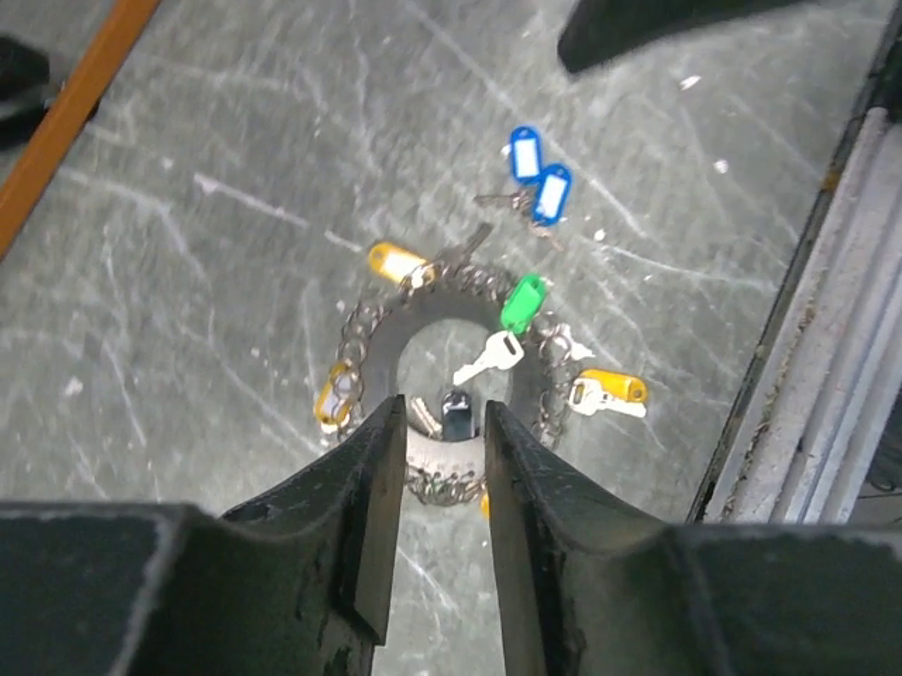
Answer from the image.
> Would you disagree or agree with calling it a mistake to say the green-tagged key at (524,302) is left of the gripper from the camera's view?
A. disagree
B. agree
B
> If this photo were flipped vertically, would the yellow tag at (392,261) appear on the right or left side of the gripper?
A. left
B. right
A
